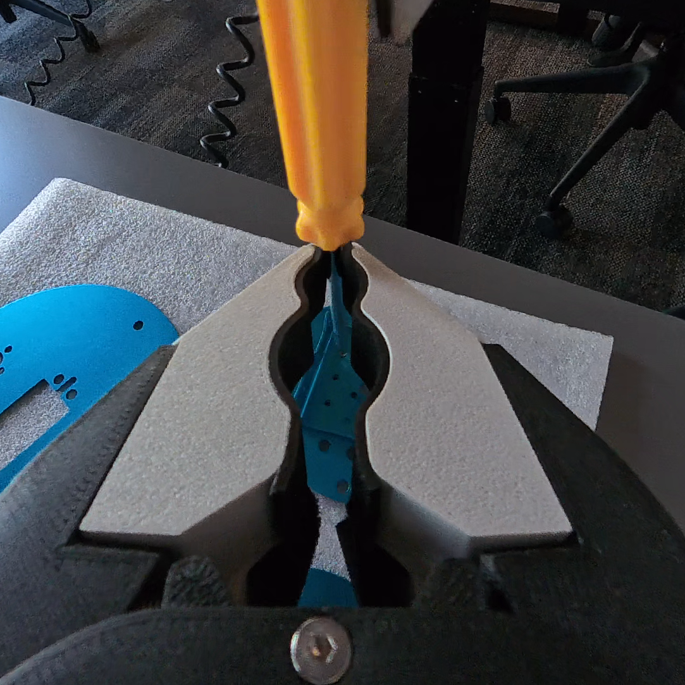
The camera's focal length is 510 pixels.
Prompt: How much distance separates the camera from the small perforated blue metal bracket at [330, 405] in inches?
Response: 7.3 inches

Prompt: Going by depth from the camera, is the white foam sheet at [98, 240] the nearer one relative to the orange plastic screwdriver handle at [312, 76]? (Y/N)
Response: N

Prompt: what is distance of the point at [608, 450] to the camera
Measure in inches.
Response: 3.0 inches

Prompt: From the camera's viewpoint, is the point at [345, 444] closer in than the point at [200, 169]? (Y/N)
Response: Y

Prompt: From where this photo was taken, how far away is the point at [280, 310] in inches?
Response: 4.1 inches

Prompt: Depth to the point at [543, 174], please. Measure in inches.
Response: 46.1 inches

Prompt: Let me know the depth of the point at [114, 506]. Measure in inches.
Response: 2.8 inches

